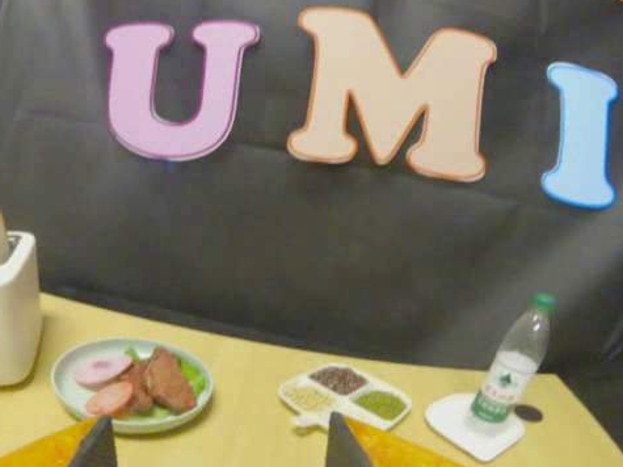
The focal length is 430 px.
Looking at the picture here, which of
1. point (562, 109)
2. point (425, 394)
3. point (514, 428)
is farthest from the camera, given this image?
point (562, 109)

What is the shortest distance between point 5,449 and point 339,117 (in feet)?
2.405

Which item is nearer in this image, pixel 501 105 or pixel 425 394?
pixel 425 394

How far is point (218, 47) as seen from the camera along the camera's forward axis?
705mm

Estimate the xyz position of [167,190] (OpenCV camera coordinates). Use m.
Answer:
(-0.264, -0.093, 0.759)

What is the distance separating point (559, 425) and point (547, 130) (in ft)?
1.846

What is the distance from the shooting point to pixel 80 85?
720mm

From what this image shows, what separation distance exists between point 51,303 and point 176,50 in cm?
59.7

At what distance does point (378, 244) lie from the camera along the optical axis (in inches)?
29.56

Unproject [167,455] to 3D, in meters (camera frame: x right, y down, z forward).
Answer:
(-0.145, 0.276, 0.386)

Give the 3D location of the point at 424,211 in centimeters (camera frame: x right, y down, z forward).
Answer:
(19.8, -4.4, 73.3)

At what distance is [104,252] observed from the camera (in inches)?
31.11

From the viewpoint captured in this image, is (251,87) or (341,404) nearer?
(341,404)

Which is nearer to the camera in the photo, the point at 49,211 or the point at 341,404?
the point at 341,404

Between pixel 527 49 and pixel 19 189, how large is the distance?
42.91 inches

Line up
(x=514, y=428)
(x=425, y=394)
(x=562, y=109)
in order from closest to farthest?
(x=514, y=428) < (x=425, y=394) < (x=562, y=109)

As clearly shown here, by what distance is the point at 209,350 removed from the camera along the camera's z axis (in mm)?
632

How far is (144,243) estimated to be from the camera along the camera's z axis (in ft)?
2.564

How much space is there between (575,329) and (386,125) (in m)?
0.576

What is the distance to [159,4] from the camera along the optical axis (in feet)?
2.286

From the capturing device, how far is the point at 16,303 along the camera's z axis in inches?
16.46

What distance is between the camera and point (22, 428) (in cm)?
35.5

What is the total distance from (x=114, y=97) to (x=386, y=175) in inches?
21.00
